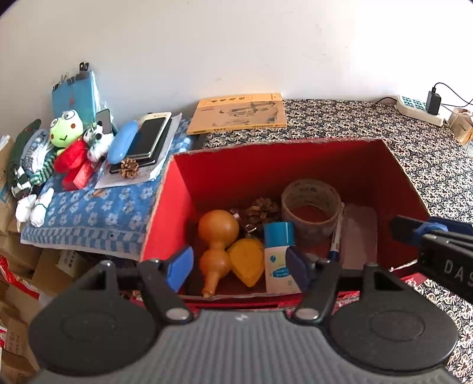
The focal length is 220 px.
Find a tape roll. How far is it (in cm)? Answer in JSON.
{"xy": [310, 203], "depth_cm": 34.0}
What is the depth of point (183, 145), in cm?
52.7
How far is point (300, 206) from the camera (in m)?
0.344
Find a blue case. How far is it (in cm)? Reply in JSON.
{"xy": [122, 146], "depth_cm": 49.2}
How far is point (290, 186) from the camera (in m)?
0.305
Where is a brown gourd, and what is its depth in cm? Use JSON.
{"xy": [217, 239], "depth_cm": 28.2}
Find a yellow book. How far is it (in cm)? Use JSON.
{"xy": [239, 113], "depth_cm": 55.1}
